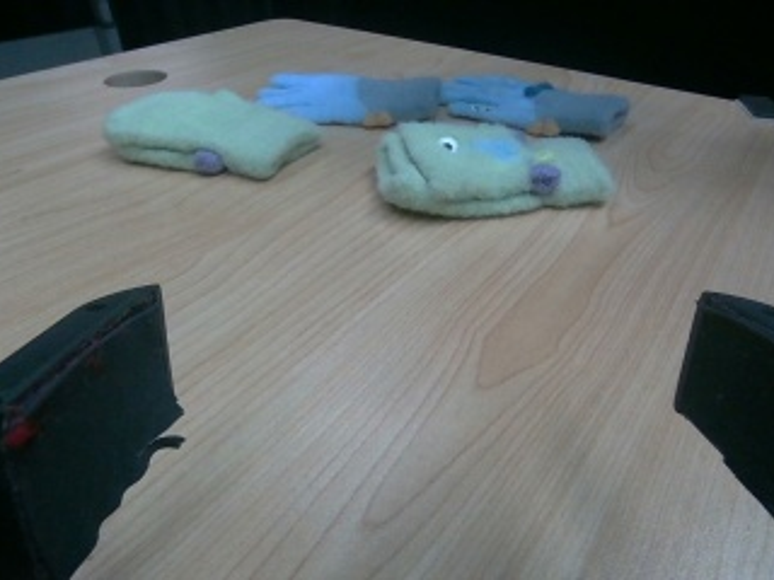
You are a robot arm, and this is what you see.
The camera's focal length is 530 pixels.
Relative to the camera, where is the green face mitten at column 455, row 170? Axes are x forward, y right, z up; units are centimeters.
(24.7, 3.8, 5.7)
Hey, could you tell me where the sock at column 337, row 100 sits relative to the gripper camera? Give me x, y, z in centimeters, with the axes defined as x forward, y right, z up.
(36.0, -2.6, 13.1)
